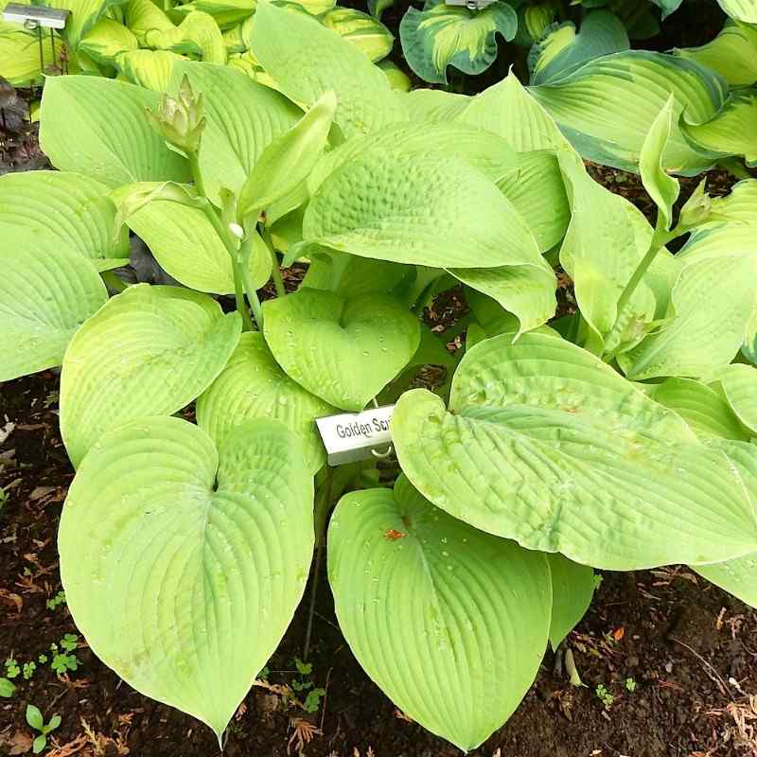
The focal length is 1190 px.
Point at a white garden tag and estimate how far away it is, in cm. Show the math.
Pixel: (356, 434)
Edge pixels: (324, 444), (388, 425)
Apparent span = √((388 - 324)² + (444 - 425)²) = 67 px
Physical span ≈ 6.1 cm
Distance from the camera = focal length · physical span / apparent span = 1190 · 6.1 / 67 = 108.3 cm
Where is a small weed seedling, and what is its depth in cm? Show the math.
Pixel: (307, 686)
Edge pixels: (298, 658), (315, 712)
Apparent span = √((315 - 298)² + (712 - 658)²) = 57 px
Physical span ≈ 5.8 cm
Distance from the camera = focal length · physical span / apparent span = 1190 · 5.8 / 57 = 121.1 cm
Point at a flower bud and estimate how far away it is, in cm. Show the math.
Pixel: (181, 118)
Edge pixels: (181, 149), (184, 76)
Apparent span = √((184 - 181)² + (149 - 76)²) = 73 px
Physical span ≈ 6.1 cm
Distance from the camera = focal length · physical span / apparent span = 1190 · 6.1 / 73 = 99.4 cm
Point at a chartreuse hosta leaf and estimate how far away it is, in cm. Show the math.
Pixel: (188, 556)
Edge pixels: (174, 704), (200, 431)
Apparent span = √((200 - 174)² + (704 - 431)²) = 274 px
Physical span ≈ 22.6 cm
Distance from the camera = focal length · physical span / apparent span = 1190 · 22.6 / 274 = 98.2 cm
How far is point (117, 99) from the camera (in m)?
1.27
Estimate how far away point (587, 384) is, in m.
1.05
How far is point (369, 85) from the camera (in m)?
1.31
